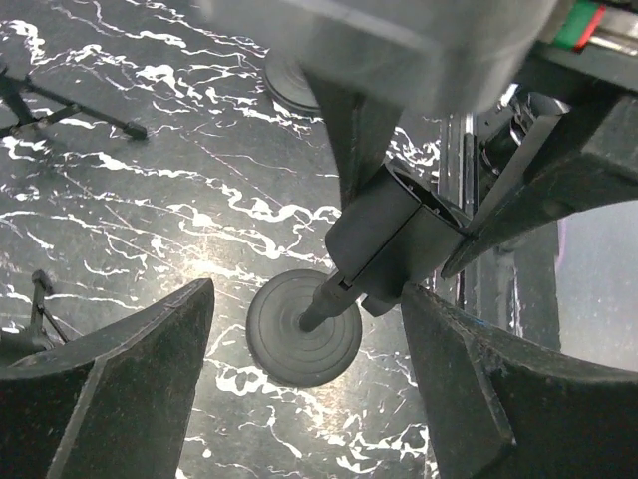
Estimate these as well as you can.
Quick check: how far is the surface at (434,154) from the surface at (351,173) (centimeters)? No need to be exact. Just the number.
37
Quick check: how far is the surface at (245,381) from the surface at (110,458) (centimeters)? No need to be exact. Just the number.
29
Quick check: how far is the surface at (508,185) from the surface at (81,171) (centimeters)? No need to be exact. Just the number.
39
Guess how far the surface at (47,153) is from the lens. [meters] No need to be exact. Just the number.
0.38
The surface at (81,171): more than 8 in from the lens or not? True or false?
True.
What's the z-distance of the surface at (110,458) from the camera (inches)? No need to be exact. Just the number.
3
